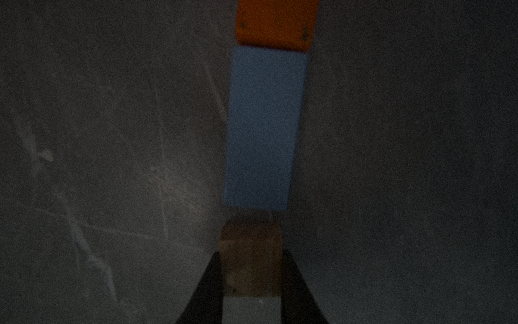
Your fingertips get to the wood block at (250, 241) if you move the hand 0.2 centimeters to the left, 1.8 centimeters up and 0.3 centimeters back.
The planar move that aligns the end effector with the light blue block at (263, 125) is 0.3 centimeters to the right and 6.6 centimeters up.
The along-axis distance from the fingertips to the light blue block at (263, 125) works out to 0.8 centimeters.
